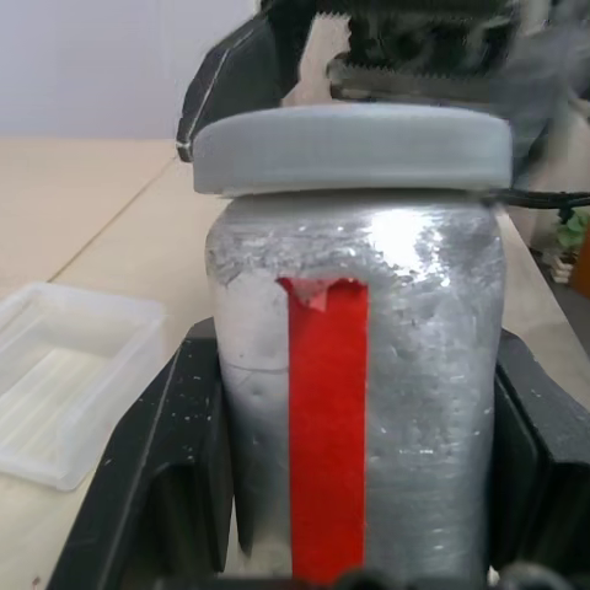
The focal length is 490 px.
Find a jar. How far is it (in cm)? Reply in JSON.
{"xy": [347, 407], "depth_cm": 5.9}
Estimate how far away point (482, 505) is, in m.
0.066
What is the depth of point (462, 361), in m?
0.061
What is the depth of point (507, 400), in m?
0.066
